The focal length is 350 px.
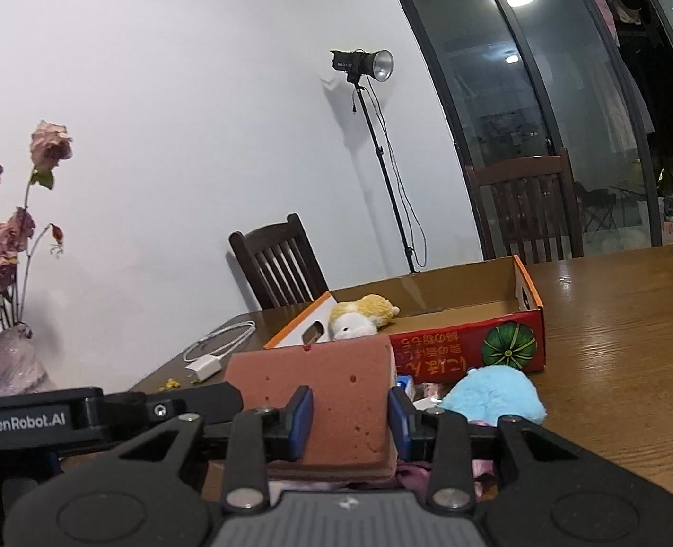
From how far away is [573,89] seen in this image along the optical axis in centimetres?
149.9

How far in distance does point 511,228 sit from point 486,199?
0.154m

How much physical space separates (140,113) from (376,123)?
1.374 meters

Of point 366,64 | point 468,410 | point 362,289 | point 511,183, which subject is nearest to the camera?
point 468,410

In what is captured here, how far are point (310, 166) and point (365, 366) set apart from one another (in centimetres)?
157.1

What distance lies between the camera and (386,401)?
0.135 m

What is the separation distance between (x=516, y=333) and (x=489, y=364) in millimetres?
44

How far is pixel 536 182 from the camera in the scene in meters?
1.107

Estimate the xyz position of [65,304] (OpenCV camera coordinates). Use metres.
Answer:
(-0.574, 0.047, 0.581)

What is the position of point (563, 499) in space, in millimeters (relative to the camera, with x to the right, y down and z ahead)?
(41, 39, 43)

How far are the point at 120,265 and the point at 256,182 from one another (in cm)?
64.1

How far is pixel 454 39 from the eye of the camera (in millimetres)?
1702

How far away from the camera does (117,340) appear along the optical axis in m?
0.679

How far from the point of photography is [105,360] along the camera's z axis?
25.18 inches

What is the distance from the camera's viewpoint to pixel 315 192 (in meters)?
1.610

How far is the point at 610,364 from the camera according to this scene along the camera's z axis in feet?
0.882

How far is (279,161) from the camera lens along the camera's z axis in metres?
1.397

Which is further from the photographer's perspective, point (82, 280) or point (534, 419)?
point (82, 280)

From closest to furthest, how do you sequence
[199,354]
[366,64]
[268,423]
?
1. [268,423]
2. [199,354]
3. [366,64]

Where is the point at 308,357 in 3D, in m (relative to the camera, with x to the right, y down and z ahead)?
(-0.014, 0.040, 0.164)

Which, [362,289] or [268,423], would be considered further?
[362,289]

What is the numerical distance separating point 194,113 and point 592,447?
1.240 metres

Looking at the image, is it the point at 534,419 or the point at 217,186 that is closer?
the point at 534,419
